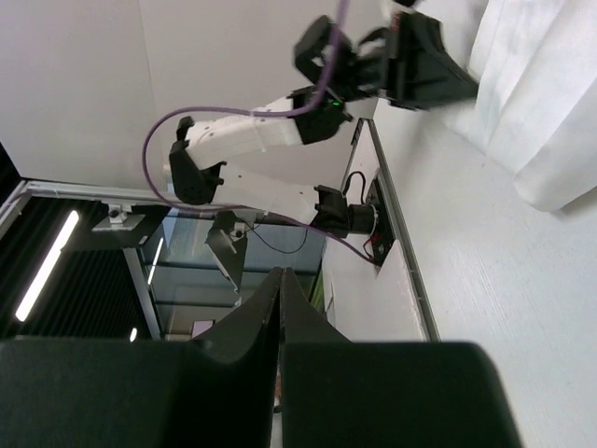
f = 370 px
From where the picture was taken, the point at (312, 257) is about 4947 mm away.
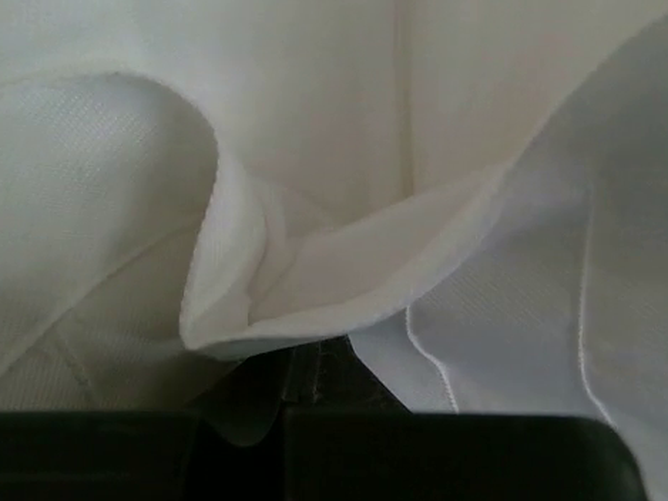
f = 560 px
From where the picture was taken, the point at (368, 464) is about 32 mm away.
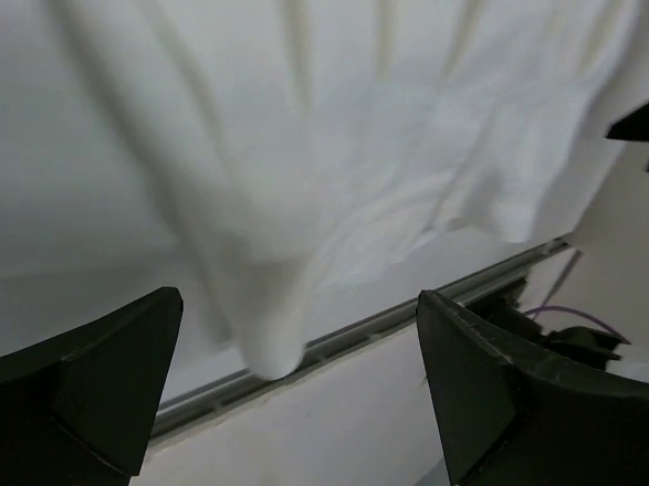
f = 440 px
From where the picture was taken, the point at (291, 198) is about 184 mm away.
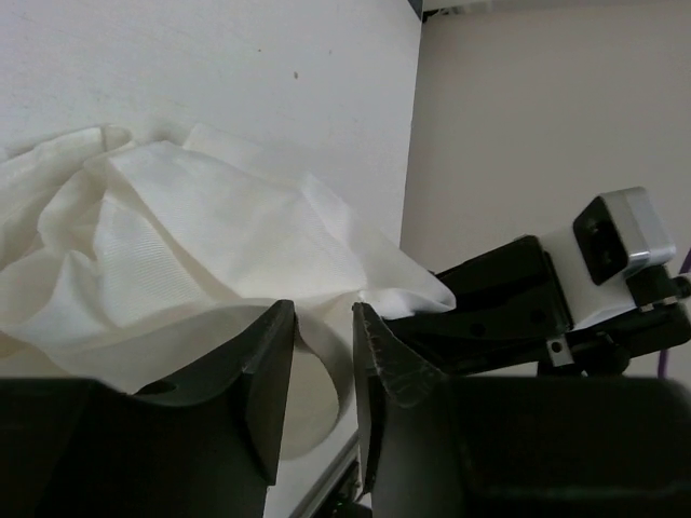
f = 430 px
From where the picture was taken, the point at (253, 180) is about 234 mm away.
